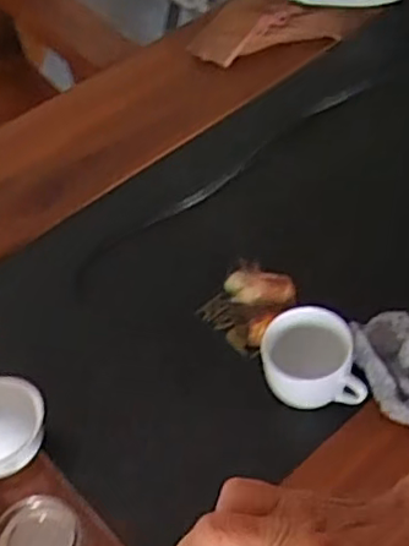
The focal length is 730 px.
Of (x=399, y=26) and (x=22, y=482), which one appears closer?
(x=22, y=482)

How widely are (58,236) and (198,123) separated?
0.228 meters

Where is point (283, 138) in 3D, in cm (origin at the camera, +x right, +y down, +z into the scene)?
(9.7, -16.0, 88.5)

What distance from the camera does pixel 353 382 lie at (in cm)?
59.8

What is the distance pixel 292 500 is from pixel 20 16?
3.687ft

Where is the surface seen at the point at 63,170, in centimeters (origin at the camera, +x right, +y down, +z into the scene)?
(-16.1, -11.6, 88.0)

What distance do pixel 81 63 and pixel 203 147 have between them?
0.371 m

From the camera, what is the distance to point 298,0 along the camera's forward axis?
3.326ft

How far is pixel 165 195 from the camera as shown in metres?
0.859

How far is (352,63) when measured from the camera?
0.963 metres

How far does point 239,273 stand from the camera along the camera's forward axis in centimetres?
69.4

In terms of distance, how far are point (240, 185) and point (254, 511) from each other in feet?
1.869

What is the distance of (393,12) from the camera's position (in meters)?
1.009

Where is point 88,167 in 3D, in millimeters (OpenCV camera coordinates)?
(-133, -123, 890)

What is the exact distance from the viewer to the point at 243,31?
0.968 meters

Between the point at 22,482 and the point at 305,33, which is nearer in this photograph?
the point at 22,482

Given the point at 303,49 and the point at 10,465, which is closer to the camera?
the point at 10,465

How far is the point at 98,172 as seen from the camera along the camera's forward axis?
0.889m

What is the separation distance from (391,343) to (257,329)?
124mm

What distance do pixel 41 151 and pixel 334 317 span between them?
451 millimetres

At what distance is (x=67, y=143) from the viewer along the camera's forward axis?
90.8 centimetres
